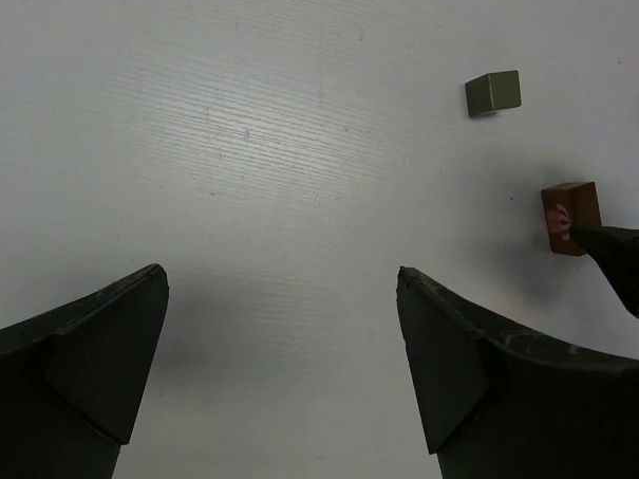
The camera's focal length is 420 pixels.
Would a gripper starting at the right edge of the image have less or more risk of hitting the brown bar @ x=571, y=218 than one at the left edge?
More
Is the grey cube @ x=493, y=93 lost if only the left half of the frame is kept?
Yes
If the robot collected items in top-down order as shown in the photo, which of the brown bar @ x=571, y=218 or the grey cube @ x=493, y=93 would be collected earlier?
The grey cube
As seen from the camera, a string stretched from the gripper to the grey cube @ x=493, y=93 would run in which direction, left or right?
Right
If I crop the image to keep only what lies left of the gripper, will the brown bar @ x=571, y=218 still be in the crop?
No
